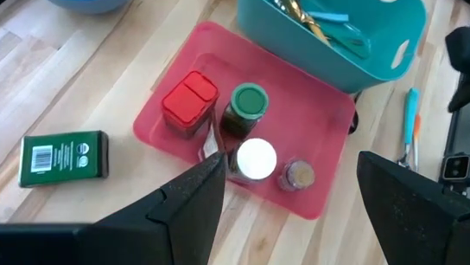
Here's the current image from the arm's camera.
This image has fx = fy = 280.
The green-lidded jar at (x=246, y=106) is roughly 3.8 cm across.
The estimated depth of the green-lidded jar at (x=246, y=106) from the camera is 31.8 cm.
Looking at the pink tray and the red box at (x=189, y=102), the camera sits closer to the red box.
